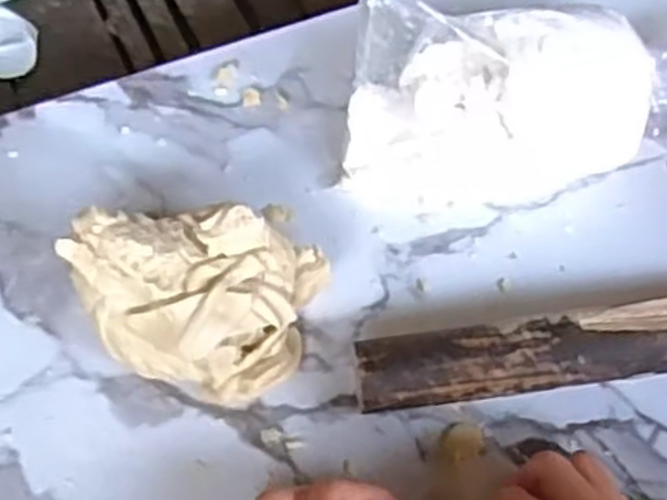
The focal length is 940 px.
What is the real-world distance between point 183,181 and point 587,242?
22.5 centimetres

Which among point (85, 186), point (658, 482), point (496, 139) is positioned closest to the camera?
point (658, 482)

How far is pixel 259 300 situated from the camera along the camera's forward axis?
43.9 centimetres

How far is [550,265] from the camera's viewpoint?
1.601 feet

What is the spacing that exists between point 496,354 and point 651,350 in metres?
0.074

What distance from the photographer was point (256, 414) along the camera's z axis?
18.07 inches

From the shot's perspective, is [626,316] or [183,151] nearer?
[626,316]

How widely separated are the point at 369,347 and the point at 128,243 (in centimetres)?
11.8

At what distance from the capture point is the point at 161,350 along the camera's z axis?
0.440 metres

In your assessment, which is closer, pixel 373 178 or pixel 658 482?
pixel 658 482

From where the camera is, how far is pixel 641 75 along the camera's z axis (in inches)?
19.15

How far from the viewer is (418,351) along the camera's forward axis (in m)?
0.430

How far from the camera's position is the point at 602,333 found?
16.82 inches

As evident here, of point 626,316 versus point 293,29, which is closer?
point 626,316

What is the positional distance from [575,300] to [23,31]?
0.574 metres

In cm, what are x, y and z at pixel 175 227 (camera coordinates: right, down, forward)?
(-7.3, -1.1, 45.2)

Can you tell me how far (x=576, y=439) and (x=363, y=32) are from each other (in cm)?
22.1

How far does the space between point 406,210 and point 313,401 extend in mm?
118

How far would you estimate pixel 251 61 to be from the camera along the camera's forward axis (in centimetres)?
57.3

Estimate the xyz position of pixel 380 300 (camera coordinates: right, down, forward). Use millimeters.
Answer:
(25, 26, 486)

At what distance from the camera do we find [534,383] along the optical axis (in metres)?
0.429

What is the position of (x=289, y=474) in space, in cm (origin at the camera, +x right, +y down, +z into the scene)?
(-2.0, 10.5, 44.3)

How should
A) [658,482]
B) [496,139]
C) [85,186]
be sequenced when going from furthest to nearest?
[85,186]
[496,139]
[658,482]
